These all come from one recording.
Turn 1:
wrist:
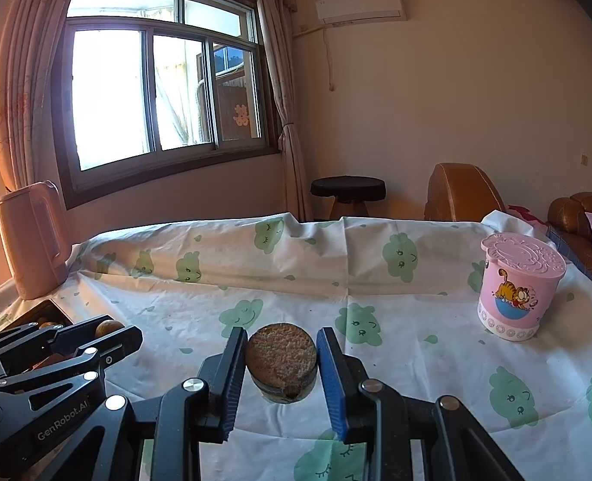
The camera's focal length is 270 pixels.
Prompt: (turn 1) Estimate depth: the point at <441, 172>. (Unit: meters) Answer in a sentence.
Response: The image puts the point at <441, 172> at a depth of 1.22 m.

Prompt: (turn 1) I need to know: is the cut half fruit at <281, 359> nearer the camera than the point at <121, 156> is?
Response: Yes

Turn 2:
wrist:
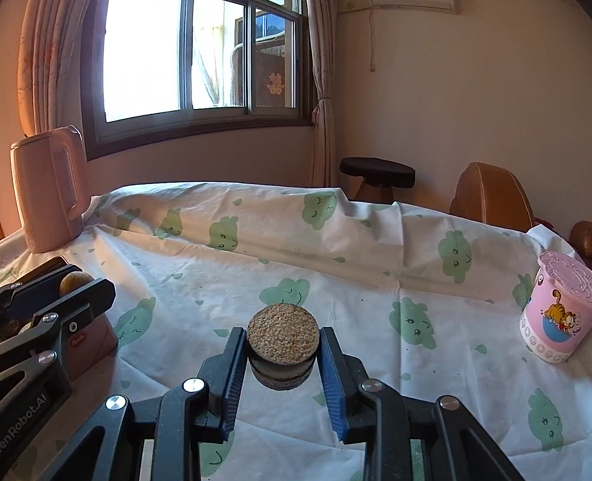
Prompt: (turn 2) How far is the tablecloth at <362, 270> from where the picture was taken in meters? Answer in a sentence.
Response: The distance from the camera to the tablecloth at <362, 270> is 0.28 m.

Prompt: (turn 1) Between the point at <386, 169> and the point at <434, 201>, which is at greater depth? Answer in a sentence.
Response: From the camera's viewpoint, the farther of the point at <386, 169> and the point at <434, 201> is the point at <386, 169>.

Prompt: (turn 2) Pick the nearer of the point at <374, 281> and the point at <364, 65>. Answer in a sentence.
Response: Checking the point at <374, 281> against the point at <364, 65>, the one with less depth is the point at <374, 281>.

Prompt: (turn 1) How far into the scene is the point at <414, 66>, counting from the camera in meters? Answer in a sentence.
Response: In camera coordinates, the point at <414, 66> has a depth of 1.75 m.

